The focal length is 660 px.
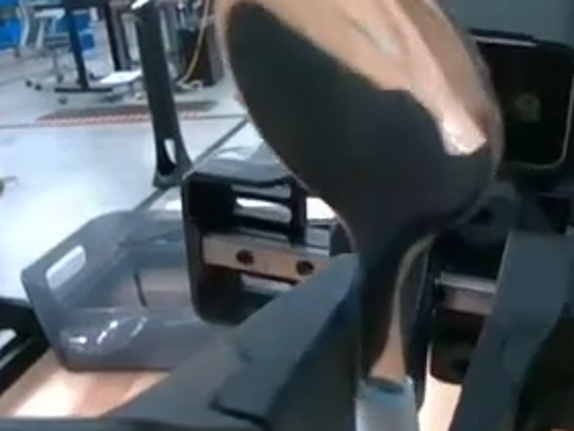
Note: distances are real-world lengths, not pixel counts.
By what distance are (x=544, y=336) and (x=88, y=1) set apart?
5705 mm

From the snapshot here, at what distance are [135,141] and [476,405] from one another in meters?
4.889

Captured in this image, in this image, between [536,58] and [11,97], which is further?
[11,97]

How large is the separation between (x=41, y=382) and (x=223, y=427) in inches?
21.72

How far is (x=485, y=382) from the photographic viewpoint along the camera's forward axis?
0.143 meters

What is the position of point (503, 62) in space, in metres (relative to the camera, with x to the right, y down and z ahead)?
(0.059, -0.042, 0.171)

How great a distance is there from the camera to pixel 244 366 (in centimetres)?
7.0

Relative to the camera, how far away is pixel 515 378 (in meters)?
0.144

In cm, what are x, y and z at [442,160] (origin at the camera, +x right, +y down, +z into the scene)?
(1.9, -0.7, 8.0)

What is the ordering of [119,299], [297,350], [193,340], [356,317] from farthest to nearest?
1. [119,299]
2. [193,340]
3. [356,317]
4. [297,350]

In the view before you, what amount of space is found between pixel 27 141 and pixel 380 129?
214.63 inches

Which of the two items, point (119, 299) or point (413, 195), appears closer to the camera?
point (413, 195)

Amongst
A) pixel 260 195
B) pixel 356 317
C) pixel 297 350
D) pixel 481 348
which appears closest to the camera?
pixel 297 350

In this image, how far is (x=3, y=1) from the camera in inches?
220.86

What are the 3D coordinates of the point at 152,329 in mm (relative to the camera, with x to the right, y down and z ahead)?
(-98, 86, 537)

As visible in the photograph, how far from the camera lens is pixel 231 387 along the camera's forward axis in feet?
0.215

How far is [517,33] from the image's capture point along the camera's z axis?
16.6cm

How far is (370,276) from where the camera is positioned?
0.301 ft

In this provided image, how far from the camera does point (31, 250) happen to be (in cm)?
329.2

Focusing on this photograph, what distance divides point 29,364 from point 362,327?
0.545 metres

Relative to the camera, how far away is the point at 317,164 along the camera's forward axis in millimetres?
85

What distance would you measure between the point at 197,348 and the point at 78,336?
94mm
